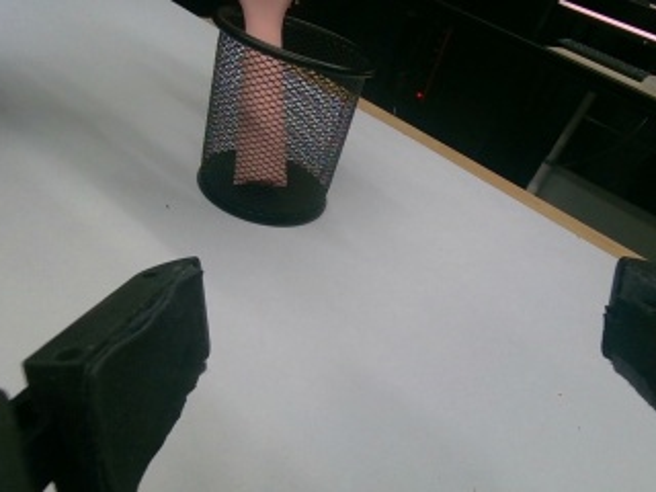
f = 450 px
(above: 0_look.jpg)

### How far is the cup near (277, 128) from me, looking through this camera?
roughly 0.237 m

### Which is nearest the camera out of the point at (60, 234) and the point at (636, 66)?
the point at (60, 234)

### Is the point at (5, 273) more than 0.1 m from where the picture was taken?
yes

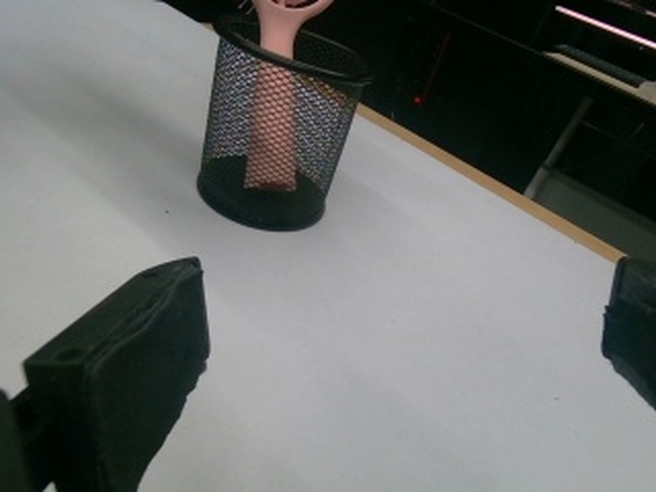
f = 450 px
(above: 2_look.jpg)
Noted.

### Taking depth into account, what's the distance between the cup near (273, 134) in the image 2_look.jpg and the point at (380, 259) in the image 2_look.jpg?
roughly 0.100 m

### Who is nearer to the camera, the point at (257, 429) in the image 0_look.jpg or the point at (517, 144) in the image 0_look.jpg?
the point at (257, 429) in the image 0_look.jpg

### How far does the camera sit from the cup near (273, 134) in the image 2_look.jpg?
roughly 0.238 m

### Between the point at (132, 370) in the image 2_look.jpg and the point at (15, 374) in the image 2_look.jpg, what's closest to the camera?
the point at (132, 370) in the image 2_look.jpg

